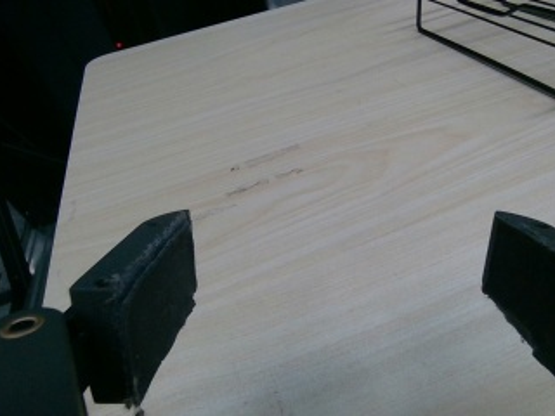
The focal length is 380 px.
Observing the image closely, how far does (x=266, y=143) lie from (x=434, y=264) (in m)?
0.153

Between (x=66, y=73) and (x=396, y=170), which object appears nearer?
(x=396, y=170)

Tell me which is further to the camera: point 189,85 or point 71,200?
point 189,85

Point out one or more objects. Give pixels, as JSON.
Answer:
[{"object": "wire rack", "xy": [547, 47]}]

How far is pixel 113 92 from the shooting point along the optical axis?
398mm

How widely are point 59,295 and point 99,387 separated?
0.171m

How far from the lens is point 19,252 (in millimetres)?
1098

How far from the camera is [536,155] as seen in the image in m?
0.217

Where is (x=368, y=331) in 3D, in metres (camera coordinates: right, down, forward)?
(0.041, 0.055, 0.164)

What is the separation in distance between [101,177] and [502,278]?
0.280 metres

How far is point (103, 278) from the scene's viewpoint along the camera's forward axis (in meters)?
0.071

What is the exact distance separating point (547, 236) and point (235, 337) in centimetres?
13.8

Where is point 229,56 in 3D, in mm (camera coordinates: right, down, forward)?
(-50, -162, 407)

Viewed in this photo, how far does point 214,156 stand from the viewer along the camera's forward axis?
11.15 inches

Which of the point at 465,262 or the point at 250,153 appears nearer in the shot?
the point at 465,262

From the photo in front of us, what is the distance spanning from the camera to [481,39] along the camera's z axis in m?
0.332

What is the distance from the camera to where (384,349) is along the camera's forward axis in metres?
0.157

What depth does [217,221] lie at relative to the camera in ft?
0.768
